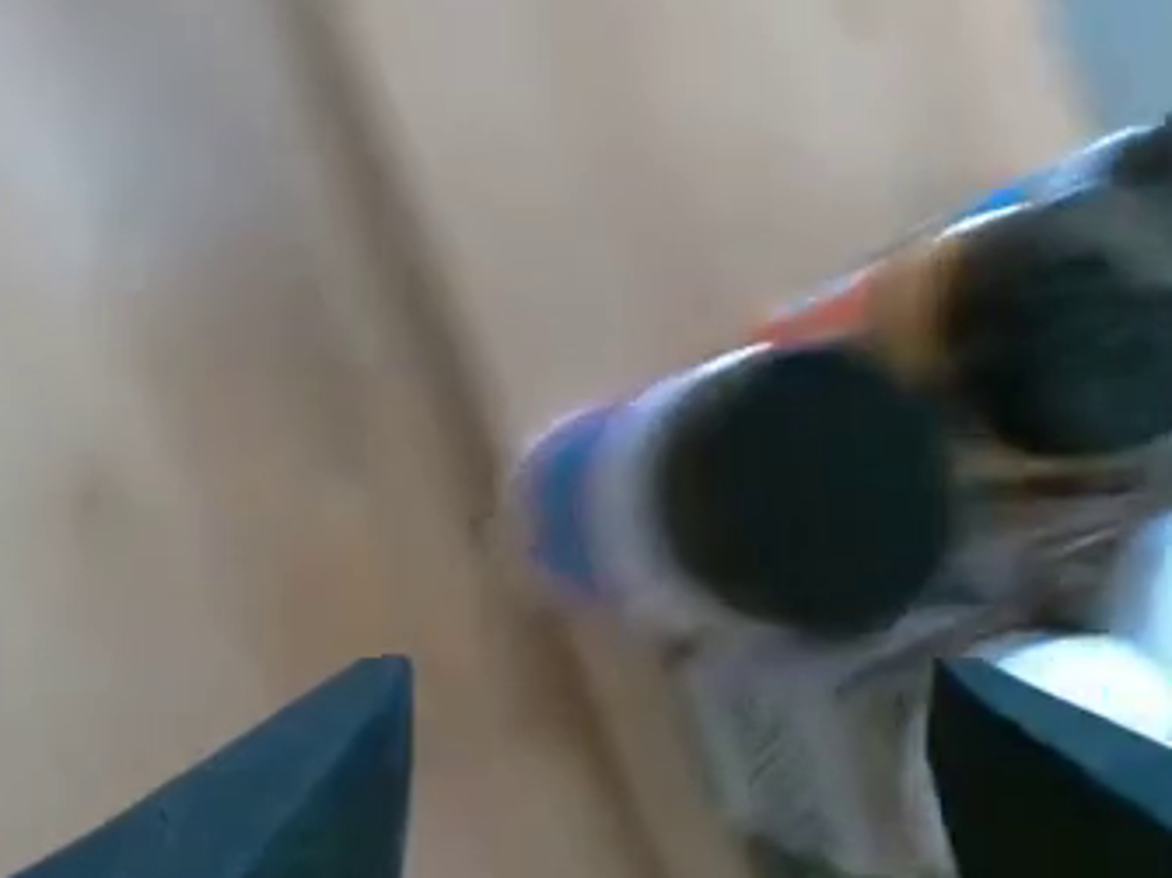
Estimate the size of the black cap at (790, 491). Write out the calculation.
True size ≈ 4.2 cm
Endpoints: (659, 491), (949, 491)
Apparent size = 949 − 659 = 290 px
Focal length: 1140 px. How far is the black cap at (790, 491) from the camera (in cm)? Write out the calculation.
Distance from the camera = focal length × true size ÷ apparent size = 1140 × 4.2 ÷ 290 = 16.5 cm
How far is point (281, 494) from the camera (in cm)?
28.6
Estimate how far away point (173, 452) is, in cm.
27.8
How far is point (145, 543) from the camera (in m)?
0.28
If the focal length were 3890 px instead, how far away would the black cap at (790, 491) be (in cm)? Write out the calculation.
Distance from the camera = focal length × true size ÷ apparent size = 3890 × 4.2 ÷ 290 = 56.3 cm
